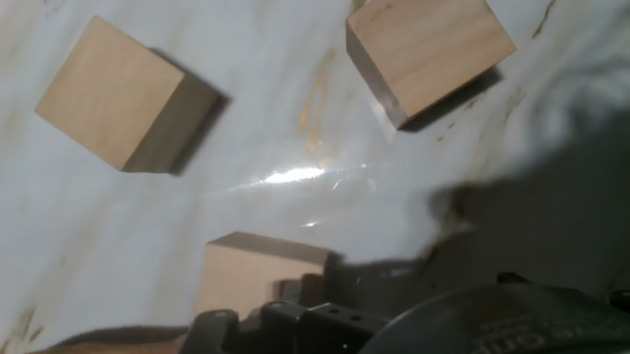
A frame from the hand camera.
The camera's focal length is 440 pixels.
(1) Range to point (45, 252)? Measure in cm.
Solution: 29.2 centimetres
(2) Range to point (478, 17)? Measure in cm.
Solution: 21.3 centimetres
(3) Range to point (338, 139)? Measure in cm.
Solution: 27.8 centimetres
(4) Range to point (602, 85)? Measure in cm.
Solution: 26.5 centimetres
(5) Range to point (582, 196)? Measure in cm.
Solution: 26.5 centimetres
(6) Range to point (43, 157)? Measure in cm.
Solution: 29.3 centimetres
